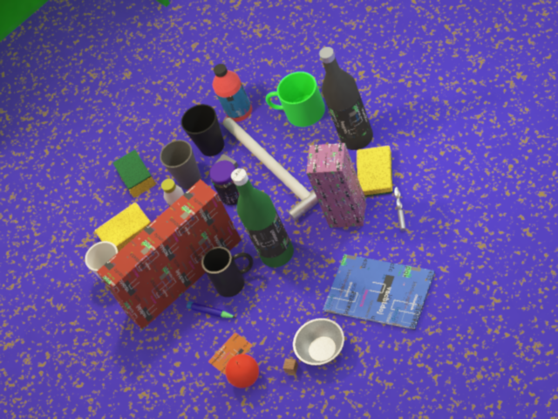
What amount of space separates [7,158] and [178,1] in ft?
1.940

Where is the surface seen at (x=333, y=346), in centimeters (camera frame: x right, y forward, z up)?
(11.3, 294.8, -28.4)

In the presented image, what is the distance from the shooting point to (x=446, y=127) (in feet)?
10.458

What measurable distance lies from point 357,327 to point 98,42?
112.4 centimetres

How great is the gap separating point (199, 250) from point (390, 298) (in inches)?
16.88

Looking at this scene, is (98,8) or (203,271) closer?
(203,271)

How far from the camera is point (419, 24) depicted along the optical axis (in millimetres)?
3375

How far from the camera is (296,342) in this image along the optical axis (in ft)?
9.661

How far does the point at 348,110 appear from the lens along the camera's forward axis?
3103mm

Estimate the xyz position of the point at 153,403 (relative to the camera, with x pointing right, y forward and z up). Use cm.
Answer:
(-26.4, 299.1, -40.6)

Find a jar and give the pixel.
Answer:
(224, 182)

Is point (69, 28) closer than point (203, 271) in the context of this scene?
No

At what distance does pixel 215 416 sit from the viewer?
293.4 cm

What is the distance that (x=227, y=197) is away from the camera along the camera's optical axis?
3.192 metres

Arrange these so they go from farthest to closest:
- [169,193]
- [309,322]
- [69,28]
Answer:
1. [69,28]
2. [169,193]
3. [309,322]

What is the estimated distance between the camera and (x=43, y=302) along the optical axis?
3212 mm

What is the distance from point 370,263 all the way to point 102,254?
603 millimetres

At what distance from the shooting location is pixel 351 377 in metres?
2.902
